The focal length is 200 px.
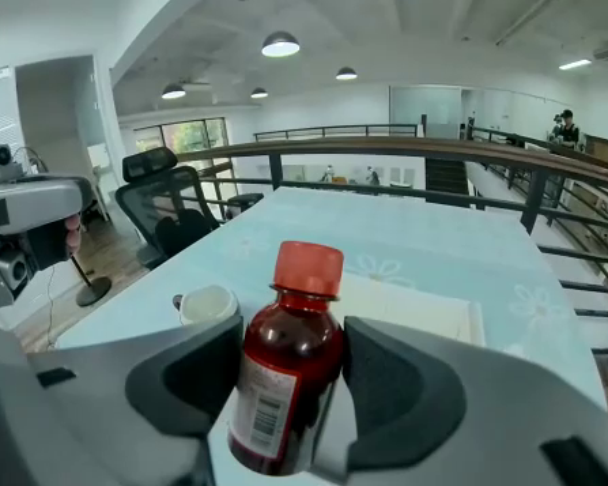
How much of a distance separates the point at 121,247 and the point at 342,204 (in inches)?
127.29

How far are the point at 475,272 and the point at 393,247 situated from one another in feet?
0.701

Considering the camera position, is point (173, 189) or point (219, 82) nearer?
point (173, 189)

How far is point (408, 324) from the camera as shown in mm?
260

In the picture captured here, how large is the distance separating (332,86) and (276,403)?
6877 mm

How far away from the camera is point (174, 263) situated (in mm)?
523

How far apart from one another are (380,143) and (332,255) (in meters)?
0.882

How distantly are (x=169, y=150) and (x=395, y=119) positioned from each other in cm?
636.0

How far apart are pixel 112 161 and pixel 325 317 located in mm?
2878

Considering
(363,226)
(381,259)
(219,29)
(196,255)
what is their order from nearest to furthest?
(381,259) → (196,255) → (363,226) → (219,29)

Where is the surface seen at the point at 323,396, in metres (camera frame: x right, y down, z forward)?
(0.010, 0.076, 0.091)

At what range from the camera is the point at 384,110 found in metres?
5.063

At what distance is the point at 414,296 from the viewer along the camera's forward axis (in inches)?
11.61

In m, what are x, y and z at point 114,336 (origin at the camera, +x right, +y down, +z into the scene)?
(-0.380, 0.208, 0.312)

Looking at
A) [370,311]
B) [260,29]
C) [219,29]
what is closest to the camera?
[370,311]

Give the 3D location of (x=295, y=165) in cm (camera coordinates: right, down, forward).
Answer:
(-23.8, -239.3, 602.7)

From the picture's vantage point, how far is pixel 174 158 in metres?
1.118

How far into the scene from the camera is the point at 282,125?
6187 mm

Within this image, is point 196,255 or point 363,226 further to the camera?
point 363,226

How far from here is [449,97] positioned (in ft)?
14.534

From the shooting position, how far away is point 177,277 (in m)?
0.475

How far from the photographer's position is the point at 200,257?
54.4 cm

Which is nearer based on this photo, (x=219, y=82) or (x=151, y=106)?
(x=151, y=106)
